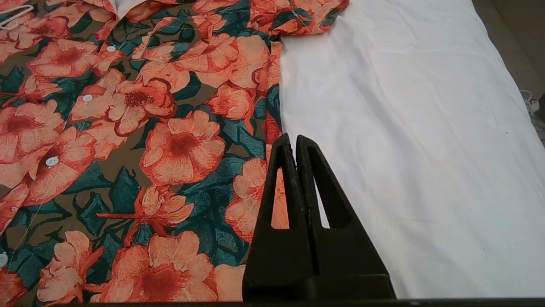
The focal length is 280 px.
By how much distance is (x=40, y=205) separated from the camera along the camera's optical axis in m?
0.289

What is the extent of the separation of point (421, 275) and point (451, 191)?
91mm

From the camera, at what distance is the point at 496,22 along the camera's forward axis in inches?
41.23

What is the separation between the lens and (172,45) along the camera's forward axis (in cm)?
42.5

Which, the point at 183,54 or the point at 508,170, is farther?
the point at 183,54

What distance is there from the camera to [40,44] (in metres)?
0.448

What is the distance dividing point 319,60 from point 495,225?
0.916 ft

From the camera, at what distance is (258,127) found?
33.1 cm

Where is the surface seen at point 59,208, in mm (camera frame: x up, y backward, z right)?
(-57, -287, -227)

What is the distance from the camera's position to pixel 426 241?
9.82 inches

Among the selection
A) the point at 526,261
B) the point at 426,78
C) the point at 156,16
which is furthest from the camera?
the point at 156,16

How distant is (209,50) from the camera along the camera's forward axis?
1.355 ft

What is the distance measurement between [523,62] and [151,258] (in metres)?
1.273

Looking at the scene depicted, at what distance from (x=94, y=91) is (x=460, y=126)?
0.477 m

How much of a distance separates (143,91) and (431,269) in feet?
1.300

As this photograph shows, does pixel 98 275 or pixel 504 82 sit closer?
pixel 98 275

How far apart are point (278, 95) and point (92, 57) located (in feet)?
1.018

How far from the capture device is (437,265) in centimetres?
24.0

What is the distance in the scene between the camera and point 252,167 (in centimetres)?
29.4

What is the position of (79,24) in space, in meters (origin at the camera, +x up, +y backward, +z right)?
(0.231, -0.478, -0.344)

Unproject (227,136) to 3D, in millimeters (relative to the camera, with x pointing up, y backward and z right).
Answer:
(21, -321, -54)

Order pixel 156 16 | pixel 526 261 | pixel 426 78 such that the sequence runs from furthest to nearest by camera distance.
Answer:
pixel 156 16 → pixel 426 78 → pixel 526 261

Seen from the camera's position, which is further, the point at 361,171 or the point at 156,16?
the point at 156,16
